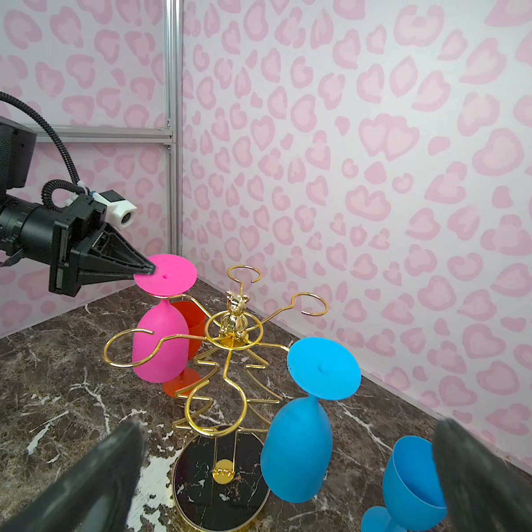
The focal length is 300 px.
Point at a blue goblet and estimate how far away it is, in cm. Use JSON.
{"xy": [322, 364], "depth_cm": 30.5}
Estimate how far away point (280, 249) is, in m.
0.814
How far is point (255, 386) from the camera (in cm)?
65.0
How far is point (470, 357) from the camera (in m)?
0.621
